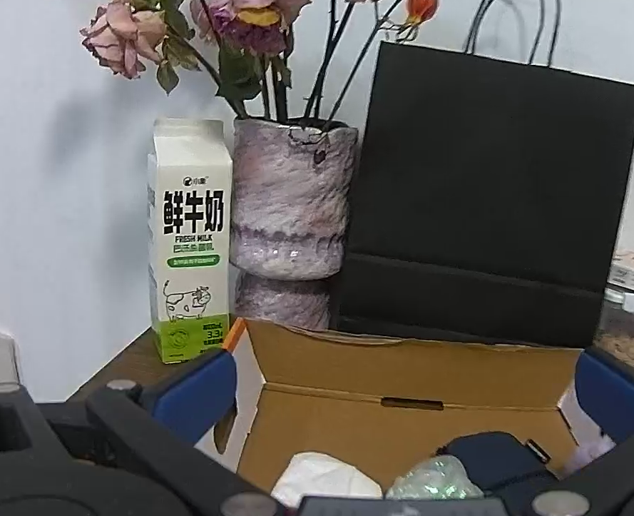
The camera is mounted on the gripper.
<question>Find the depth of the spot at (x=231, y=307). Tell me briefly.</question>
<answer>Relative to the camera, the spot at (x=231, y=307) sits at a depth of 57.0 cm.</answer>
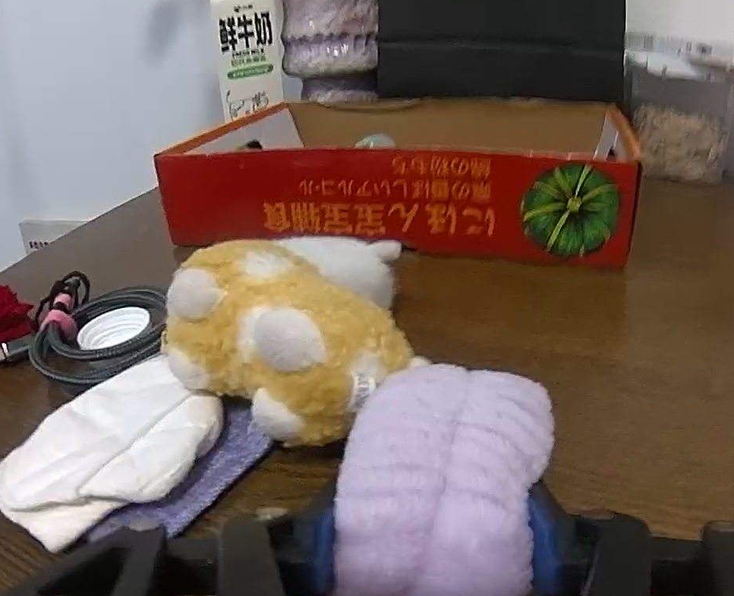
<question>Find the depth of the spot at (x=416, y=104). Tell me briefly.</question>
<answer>Relative to the camera, the spot at (x=416, y=104) sits at a depth of 54.6 cm.</answer>
